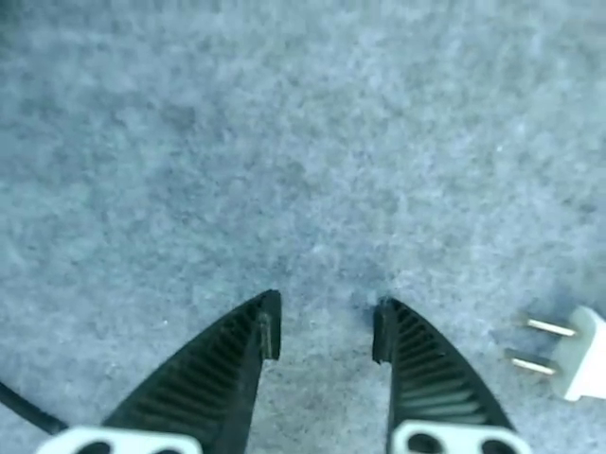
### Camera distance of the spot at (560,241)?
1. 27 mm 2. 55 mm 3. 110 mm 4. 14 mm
3

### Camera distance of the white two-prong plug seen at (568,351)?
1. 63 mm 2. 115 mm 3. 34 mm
2

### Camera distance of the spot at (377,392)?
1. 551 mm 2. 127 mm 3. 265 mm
2

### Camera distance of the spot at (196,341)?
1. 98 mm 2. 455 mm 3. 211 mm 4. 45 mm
1

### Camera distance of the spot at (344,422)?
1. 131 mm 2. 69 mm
1

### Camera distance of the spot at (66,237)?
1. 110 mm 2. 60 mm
1

